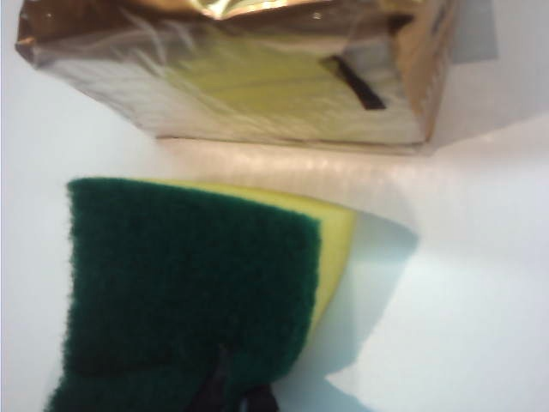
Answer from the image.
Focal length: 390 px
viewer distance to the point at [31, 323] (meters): 0.156
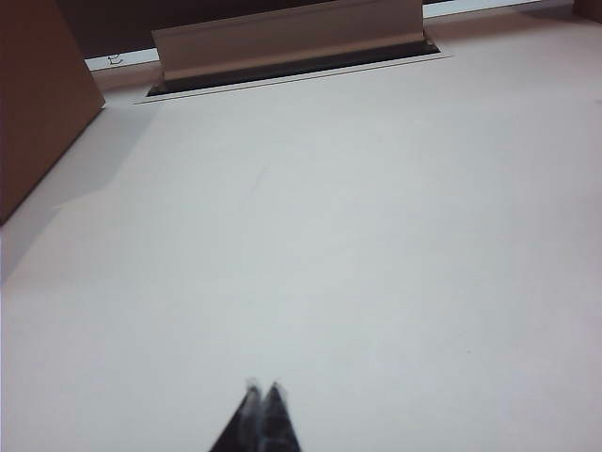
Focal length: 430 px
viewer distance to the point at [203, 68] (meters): 0.610
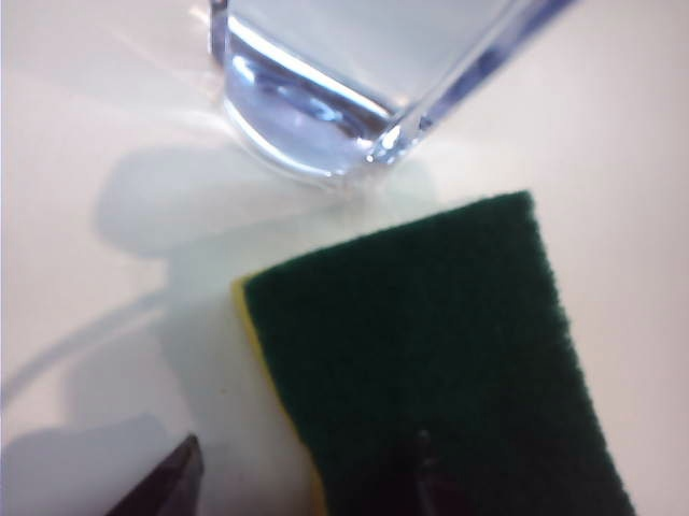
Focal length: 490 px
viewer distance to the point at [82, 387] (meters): 0.107
